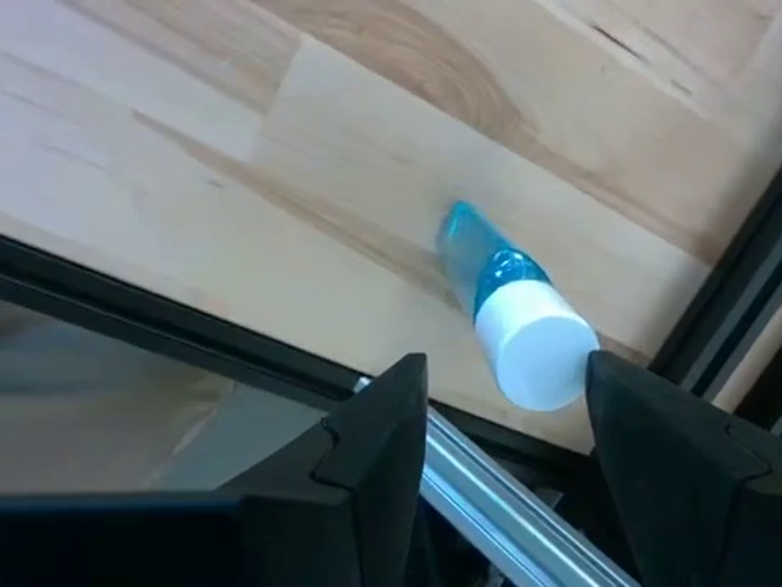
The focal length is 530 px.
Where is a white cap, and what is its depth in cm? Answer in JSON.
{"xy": [538, 339], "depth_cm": 10.4}
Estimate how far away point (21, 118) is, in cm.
15.7
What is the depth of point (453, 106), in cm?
18.1
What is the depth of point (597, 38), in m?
0.18
